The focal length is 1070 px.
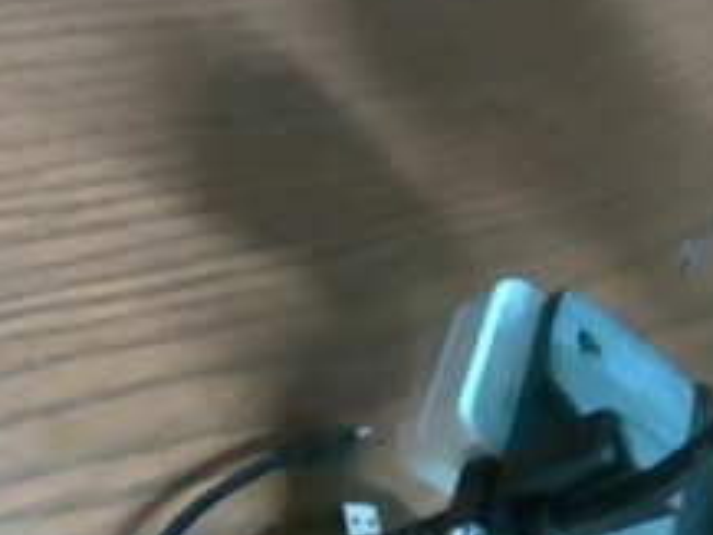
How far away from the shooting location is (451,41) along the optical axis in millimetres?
382

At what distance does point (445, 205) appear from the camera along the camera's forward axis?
0.374 m

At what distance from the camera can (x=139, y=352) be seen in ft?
0.961

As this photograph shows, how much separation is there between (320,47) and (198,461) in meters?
0.136

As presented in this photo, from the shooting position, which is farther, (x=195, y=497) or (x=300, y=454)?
(x=300, y=454)

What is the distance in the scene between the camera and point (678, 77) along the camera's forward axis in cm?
47.0

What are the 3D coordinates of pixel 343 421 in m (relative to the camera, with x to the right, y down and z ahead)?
(-0.005, 0.049, 0.338)

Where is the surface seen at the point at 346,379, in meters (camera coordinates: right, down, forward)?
(-0.004, 0.036, 0.339)

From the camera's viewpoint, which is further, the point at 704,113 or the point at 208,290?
the point at 704,113

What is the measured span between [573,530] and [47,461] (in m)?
0.141

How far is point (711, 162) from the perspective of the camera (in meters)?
0.481

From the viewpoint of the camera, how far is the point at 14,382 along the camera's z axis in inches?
10.59

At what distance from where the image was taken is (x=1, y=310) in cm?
26.9

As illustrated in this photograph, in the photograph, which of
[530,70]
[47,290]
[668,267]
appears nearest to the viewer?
[47,290]

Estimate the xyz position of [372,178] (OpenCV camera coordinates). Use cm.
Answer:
(0.5, -2.9, 35.3)

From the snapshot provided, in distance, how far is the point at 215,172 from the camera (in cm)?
31.4

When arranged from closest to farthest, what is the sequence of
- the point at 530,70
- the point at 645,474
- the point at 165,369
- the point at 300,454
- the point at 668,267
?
the point at 645,474
the point at 165,369
the point at 300,454
the point at 530,70
the point at 668,267

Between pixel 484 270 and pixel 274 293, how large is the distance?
0.093 meters

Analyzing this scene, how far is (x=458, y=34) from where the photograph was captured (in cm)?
38.5

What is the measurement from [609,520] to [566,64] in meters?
0.257

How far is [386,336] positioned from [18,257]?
0.420 feet

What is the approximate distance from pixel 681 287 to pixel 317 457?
204mm

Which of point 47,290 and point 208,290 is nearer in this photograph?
point 47,290
